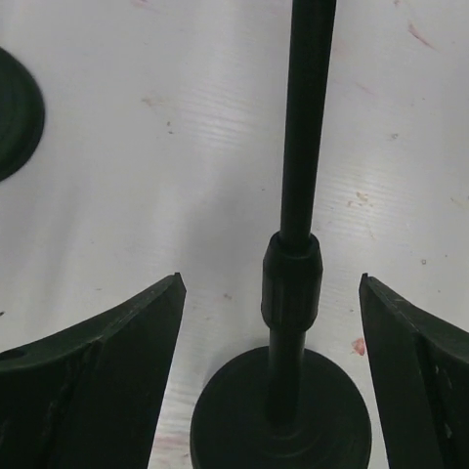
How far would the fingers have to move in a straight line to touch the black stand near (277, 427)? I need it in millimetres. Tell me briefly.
My estimate: 106 mm.

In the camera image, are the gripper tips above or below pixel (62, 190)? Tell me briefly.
The gripper tips appear below pixel (62, 190) in the camera image.

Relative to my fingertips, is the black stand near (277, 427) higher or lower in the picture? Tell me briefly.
The black stand near (277, 427) is lower in the picture.

